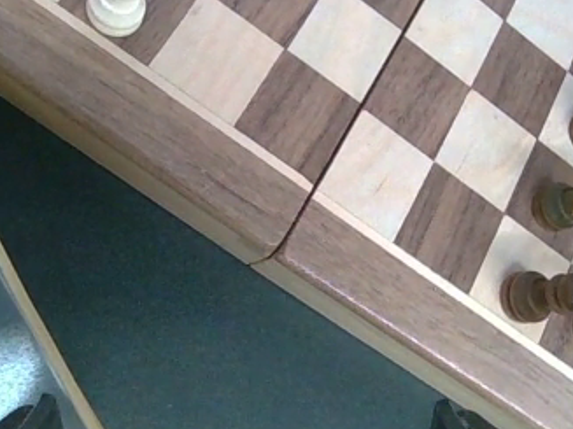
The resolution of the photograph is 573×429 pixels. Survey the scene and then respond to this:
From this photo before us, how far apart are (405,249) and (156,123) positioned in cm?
8.2

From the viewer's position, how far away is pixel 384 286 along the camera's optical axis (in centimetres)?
20.4

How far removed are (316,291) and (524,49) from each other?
114mm

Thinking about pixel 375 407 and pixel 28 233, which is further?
pixel 375 407

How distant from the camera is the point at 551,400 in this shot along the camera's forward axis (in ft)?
0.719

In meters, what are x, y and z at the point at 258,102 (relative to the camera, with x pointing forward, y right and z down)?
(0.199, -0.008, -0.032)

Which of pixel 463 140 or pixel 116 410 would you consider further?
pixel 463 140

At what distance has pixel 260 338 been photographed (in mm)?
213

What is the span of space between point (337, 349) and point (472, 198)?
0.064 metres

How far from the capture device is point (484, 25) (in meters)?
0.236

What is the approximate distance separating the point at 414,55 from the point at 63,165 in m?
0.115

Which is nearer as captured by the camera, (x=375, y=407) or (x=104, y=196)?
(x=104, y=196)

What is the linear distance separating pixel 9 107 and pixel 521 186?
16.3 cm

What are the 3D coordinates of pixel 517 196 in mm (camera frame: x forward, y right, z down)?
(228, 75, -6)

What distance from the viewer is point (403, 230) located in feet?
0.688

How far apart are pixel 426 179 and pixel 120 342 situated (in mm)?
105

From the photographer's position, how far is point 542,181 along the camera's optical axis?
0.233 meters

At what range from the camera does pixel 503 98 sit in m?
0.233

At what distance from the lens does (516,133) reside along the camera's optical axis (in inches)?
9.15

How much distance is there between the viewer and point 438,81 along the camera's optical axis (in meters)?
0.224

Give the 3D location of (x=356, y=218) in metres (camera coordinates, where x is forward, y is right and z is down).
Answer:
(0.205, 0.020, 0.001)
